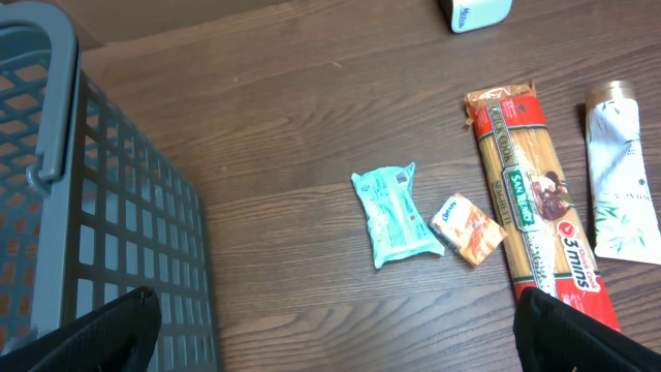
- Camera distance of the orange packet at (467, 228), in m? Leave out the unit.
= 0.386
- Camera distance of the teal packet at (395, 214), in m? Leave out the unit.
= 0.406
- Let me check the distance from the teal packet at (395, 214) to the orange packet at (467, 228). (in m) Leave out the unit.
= 0.084
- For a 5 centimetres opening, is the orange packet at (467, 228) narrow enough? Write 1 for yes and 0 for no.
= 0
